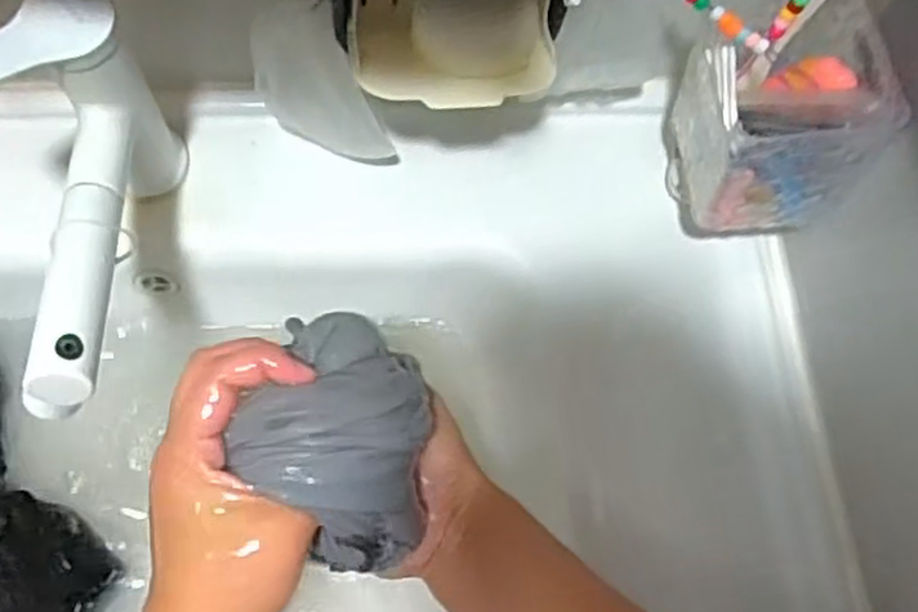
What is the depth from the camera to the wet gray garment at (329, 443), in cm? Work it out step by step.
Opposite edges: (332, 311), (332, 571)
True span across the view ≈ 11.0 cm
Span in the image = 571 − 311 = 260 px
Focal length ≈ 850 px
Distance from the camera = focal length × true span / span in the image = 850 × 11.0 / 260 = 36.0 cm
